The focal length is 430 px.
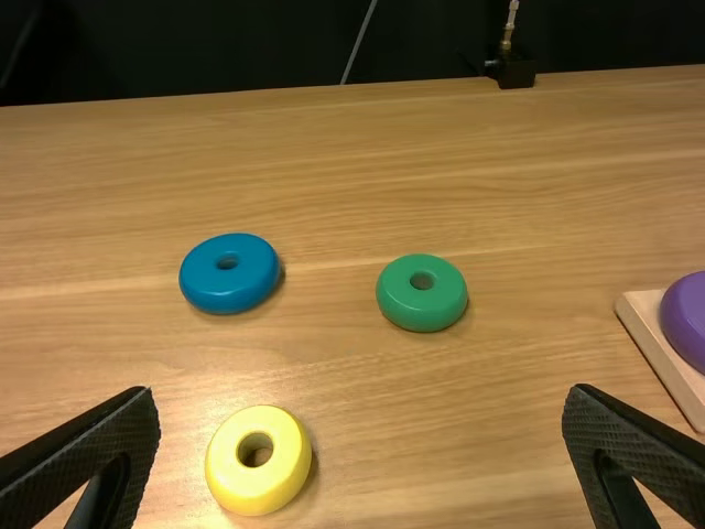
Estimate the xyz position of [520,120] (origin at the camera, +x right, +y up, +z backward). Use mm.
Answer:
(185, 160, -483)

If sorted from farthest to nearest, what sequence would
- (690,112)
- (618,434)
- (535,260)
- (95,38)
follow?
(95,38) → (690,112) → (535,260) → (618,434)

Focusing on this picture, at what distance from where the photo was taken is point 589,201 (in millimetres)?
365

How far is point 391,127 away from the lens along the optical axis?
1.568ft

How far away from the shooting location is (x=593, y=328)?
26.4 cm

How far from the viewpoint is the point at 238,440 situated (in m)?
0.196

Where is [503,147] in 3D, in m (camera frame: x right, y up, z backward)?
(0.151, 0.117, -0.438)

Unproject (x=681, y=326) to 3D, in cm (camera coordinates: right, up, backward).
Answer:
(17.0, -3.4, -22.4)

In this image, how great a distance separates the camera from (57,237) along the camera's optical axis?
0.343m

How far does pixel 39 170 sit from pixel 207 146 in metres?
0.164

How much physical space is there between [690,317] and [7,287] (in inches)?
16.88

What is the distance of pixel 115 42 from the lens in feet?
1.830

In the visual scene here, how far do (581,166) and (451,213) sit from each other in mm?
153

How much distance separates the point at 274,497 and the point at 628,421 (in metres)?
0.157

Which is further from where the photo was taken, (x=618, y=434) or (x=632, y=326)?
(x=632, y=326)

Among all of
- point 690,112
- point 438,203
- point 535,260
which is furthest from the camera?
point 690,112

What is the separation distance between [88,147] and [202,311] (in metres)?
0.299

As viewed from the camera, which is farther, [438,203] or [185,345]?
[438,203]

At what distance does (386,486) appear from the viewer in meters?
0.199

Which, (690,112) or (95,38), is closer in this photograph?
(690,112)

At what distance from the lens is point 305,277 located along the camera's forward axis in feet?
0.998

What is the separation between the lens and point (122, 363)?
25.2 centimetres

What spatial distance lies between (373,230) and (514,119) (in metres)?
0.259
